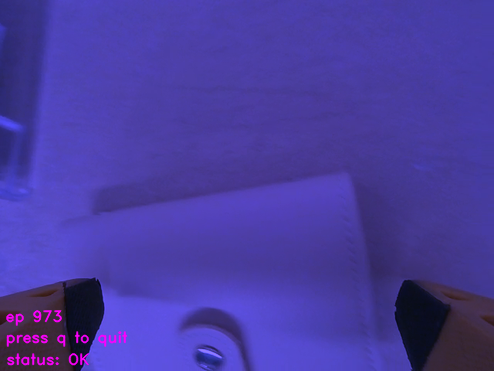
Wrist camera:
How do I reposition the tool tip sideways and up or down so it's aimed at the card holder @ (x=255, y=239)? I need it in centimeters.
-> right by 0.3 centimetres; up by 0.7 centimetres
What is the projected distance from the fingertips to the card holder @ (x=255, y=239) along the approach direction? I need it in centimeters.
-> 1.7 centimetres
